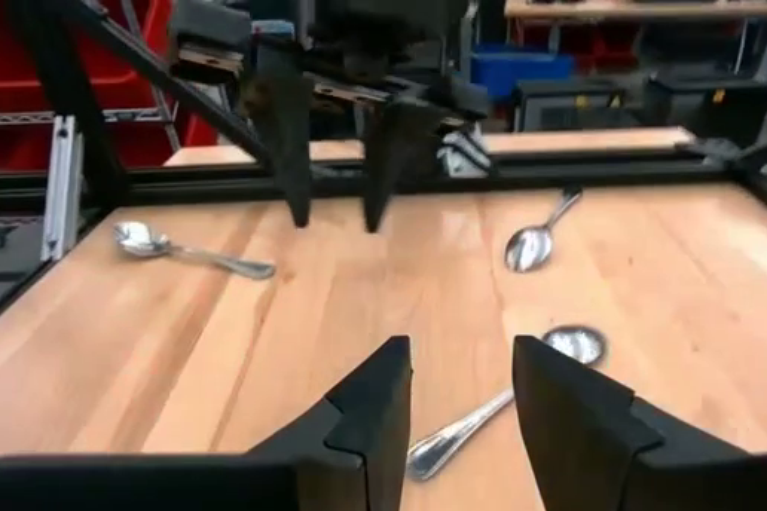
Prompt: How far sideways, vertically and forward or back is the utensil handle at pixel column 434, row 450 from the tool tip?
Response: 0.1 inches to the left, then 5.5 inches down, then 5.0 inches forward

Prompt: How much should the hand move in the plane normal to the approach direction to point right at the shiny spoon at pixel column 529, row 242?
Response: 3.6 inches to the right, then 3.0 inches down

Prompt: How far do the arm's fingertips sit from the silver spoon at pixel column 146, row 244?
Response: 17.5 inches

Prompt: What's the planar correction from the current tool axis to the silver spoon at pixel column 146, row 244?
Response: 10.8 inches to the left, then 3.3 inches down

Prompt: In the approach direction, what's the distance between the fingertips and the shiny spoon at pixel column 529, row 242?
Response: 12.9 inches

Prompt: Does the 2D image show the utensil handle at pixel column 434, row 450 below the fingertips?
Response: yes

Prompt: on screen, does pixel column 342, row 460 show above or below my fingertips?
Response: below

